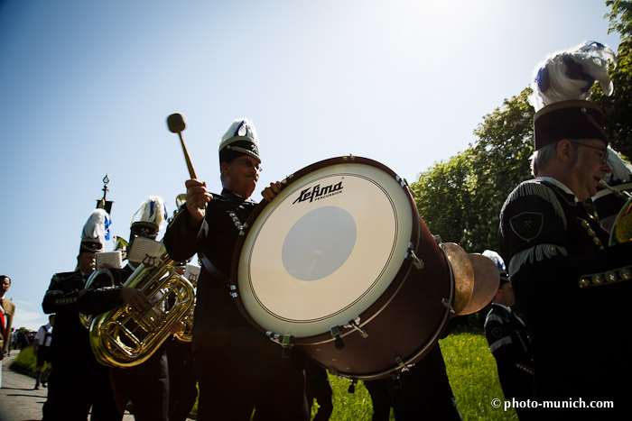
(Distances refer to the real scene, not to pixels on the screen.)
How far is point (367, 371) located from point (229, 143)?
1.74m

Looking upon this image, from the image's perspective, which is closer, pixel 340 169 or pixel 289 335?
pixel 289 335

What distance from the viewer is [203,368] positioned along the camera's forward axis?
7.07ft

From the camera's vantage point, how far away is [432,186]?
27547mm

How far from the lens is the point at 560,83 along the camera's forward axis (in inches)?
93.6

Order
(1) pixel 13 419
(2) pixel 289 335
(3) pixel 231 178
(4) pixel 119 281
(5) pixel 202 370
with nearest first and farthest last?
(2) pixel 289 335 < (5) pixel 202 370 < (3) pixel 231 178 < (4) pixel 119 281 < (1) pixel 13 419

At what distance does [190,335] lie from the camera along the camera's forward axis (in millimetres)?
5316

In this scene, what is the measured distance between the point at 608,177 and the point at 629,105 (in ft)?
43.2

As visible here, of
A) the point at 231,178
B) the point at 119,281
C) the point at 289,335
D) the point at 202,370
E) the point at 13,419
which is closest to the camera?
the point at 289,335

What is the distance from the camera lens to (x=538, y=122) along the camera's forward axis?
245 centimetres

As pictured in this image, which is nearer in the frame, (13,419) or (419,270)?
(419,270)

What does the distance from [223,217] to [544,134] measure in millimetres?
1968

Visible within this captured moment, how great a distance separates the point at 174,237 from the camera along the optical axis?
229 centimetres

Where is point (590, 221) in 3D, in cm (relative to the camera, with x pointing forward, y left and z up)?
(217, -145, -6)

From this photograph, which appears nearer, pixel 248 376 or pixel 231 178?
pixel 248 376

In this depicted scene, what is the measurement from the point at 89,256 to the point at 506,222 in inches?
214

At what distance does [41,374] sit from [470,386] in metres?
15.2

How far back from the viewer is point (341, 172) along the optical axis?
221cm

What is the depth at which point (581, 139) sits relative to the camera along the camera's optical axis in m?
2.26

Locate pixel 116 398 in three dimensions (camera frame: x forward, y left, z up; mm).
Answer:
(3943, 1909, -1801)

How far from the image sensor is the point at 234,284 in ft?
6.87

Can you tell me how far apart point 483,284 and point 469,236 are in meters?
18.6

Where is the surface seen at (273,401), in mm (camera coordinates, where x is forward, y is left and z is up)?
(2201, 230, -1024)
